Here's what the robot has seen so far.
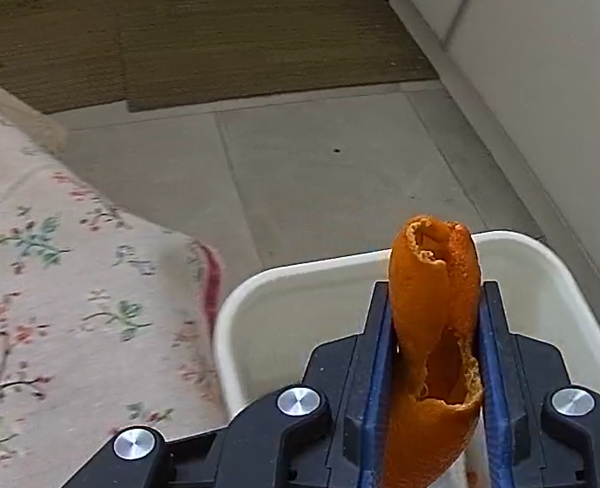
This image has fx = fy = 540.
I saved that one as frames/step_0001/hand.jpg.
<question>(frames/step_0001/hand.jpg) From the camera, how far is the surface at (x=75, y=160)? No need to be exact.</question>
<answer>approx. 63 cm</answer>
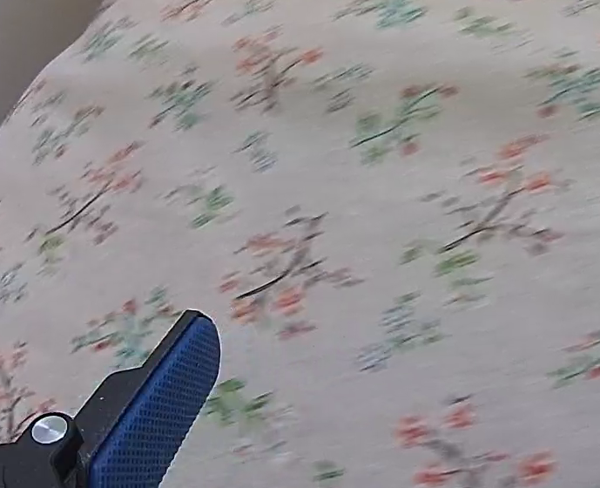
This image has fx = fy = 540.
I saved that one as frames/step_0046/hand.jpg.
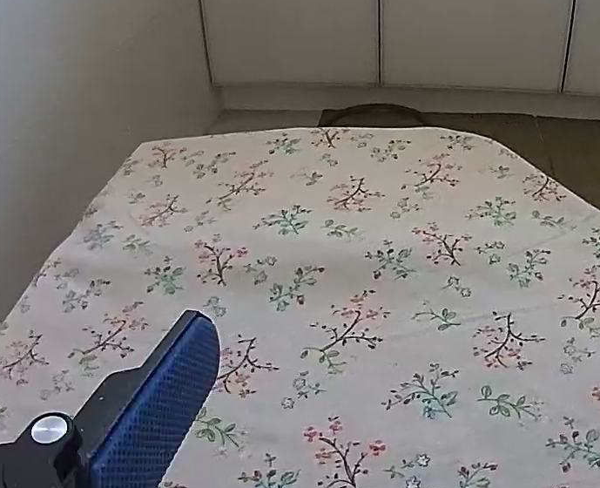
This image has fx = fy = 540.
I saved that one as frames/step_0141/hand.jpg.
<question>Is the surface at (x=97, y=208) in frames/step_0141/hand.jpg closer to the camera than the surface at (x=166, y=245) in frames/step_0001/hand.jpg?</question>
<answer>no</answer>
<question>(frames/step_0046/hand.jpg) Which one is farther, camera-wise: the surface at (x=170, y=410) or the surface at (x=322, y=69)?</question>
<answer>the surface at (x=322, y=69)</answer>
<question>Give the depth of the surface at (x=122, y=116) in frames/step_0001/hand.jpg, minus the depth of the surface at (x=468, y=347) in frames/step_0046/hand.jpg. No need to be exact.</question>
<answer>48 cm</answer>
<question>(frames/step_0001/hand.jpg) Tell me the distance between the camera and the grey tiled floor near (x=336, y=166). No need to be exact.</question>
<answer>approx. 69 cm</answer>
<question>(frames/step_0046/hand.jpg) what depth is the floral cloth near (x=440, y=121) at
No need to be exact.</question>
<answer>approx. 24 cm</answer>
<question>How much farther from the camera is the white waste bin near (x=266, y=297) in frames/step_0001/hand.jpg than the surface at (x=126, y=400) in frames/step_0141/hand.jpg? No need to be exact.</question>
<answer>20 cm</answer>
